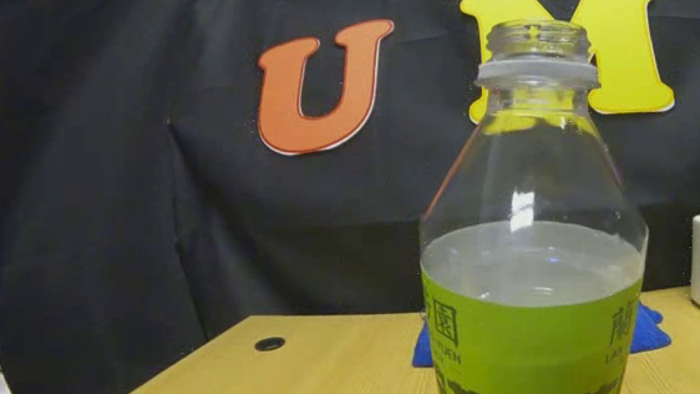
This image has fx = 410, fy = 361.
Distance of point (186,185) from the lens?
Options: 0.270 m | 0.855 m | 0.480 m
0.855 m
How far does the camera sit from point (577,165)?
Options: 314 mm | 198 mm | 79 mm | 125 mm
79 mm
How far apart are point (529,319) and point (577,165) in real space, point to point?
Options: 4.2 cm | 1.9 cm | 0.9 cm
4.2 cm
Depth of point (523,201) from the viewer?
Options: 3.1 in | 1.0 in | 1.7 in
3.1 in
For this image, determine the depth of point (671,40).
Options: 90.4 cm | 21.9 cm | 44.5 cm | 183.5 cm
44.5 cm
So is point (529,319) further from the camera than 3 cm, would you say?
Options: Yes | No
Yes
